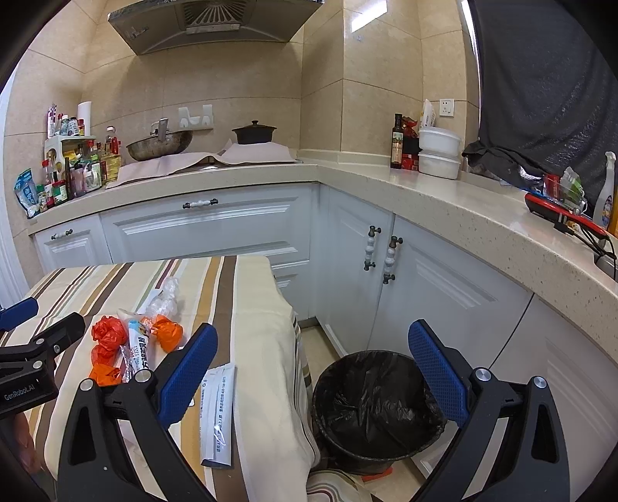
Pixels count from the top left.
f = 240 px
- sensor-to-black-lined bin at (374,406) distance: 17.8 inches.
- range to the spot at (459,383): 2.5 inches.
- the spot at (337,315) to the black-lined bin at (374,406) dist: 17.1 inches.
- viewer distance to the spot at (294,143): 48.9 inches.
